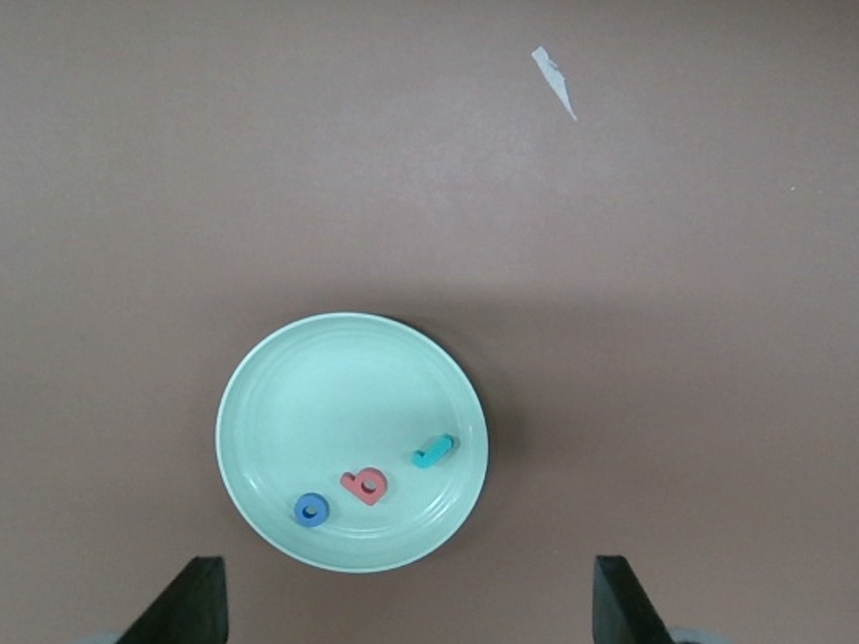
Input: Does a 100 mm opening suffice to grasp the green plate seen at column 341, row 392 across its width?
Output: No
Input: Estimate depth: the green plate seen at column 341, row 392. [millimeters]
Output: Its depth is about 464 mm.
